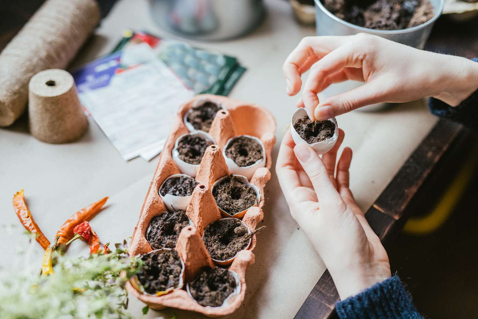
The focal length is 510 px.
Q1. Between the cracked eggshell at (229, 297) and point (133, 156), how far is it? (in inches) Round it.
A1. about 9 inches

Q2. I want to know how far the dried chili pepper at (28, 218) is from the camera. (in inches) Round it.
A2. about 20 inches

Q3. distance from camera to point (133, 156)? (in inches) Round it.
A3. about 23 inches

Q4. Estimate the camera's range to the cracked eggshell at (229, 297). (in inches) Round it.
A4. about 17 inches

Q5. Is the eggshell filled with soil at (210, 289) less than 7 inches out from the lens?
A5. nope

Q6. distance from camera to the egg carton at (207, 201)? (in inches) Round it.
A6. about 18 inches

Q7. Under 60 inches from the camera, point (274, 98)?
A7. yep

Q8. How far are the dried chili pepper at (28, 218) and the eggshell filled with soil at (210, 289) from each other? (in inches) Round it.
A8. about 8 inches

